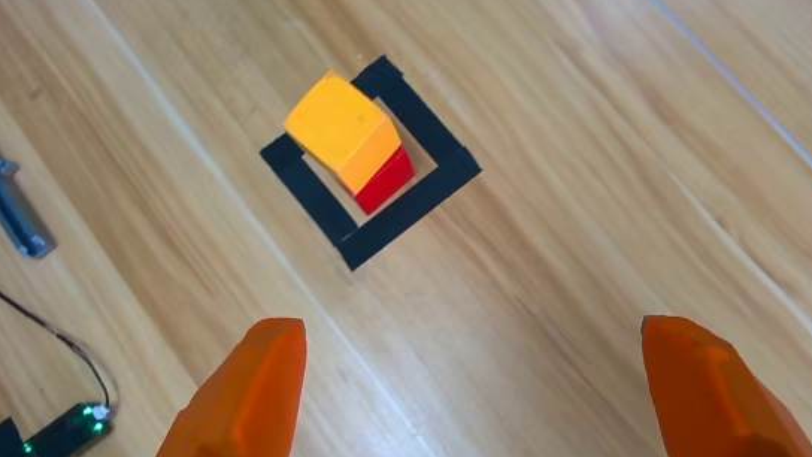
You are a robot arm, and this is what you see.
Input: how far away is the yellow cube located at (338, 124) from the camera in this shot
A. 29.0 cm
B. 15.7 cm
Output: A. 29.0 cm
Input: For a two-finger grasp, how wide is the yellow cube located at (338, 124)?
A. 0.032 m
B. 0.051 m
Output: B. 0.051 m
